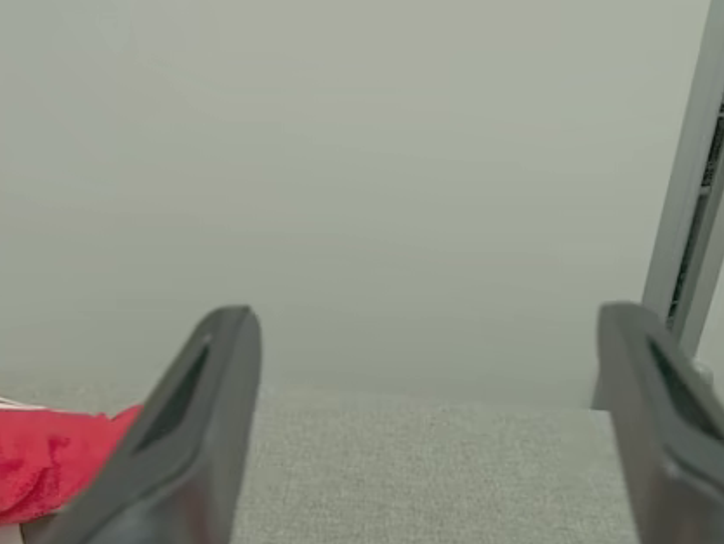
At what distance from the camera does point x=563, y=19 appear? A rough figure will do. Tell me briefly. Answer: Depth: 68 centimetres.
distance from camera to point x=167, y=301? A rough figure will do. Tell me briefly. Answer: 79 centimetres.
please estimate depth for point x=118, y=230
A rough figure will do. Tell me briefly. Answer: Depth: 77 centimetres.
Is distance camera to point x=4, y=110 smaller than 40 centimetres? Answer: No
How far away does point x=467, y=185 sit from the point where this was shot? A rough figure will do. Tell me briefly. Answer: 74 centimetres from the camera.
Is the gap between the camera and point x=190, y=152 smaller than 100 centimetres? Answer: Yes
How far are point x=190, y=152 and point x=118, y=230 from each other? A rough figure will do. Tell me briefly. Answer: Estimated: 10 centimetres.
